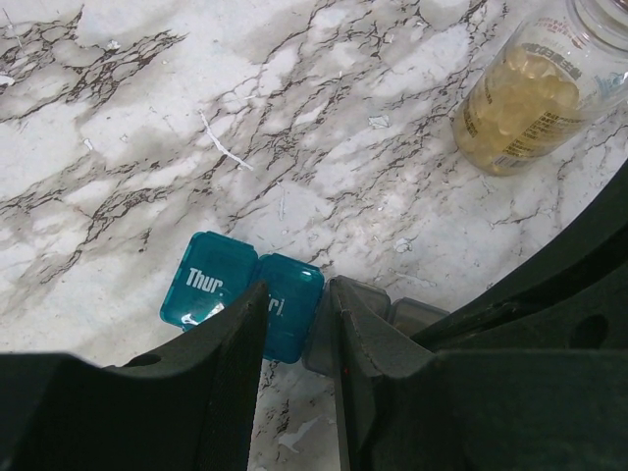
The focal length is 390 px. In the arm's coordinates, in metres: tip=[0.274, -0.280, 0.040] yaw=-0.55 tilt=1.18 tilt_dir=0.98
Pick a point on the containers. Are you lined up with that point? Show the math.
Containers: at (280, 294)
Going straight down, the gripper lands at: (298, 290)
Gap right in the picture ≈ -0.007 m
Gap up in the picture ≈ -0.002 m
Picture right, in the arm's axes = (cos(yaw), sin(yaw)) = (cos(-0.55), sin(-0.55)) = (0.853, -0.523)
Picture up, in the arm's axes = (-sin(yaw), cos(yaw)) = (0.523, 0.853)
Move = gap right × picture right + gap up × picture up = -0.007 × (0.853, -0.523) + (-0.002) × (0.523, 0.853) = (-0.007, 0.002) m
Goal = tip + move = (0.274, -0.280) + (-0.007, 0.002) = (0.267, -0.278) m
Length of the move = √((-0.007)² + 0.002²) = 0.007 m
Lined up (within 0.02 m)? 0.007 < 0.02, so yes
